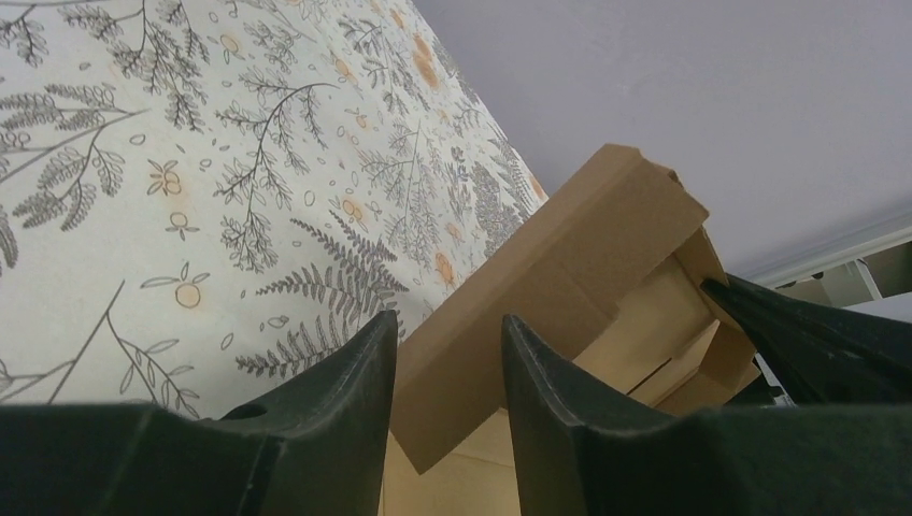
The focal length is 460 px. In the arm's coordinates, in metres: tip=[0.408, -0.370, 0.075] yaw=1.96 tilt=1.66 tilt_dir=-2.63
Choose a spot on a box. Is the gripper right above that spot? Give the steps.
Box: at (597, 273)
Spot straight below the gripper: (318, 389)
Gap right in the picture: about 0.024 m
Gap up in the picture: about 0.013 m
Picture right, in the arm's axes = (cos(yaw), sin(yaw)) = (cos(1.96), sin(1.96)) = (-0.379, 0.925)
Picture up, in the arm's axes = (-sin(yaw), cos(yaw)) = (-0.925, -0.379)
Move = gap right * picture right + gap up * picture up = 0.024 * (-0.379, 0.925) + 0.013 * (-0.925, -0.379) = (-0.021, 0.017) m
New position = tip + move = (0.408, -0.370) + (-0.021, 0.017) = (0.387, -0.353) m
Length of the move = sqrt((-0.021)^2 + 0.017^2) = 0.027 m
Lined up (within 0.02 m)? 0.027 >= 0.02, so no
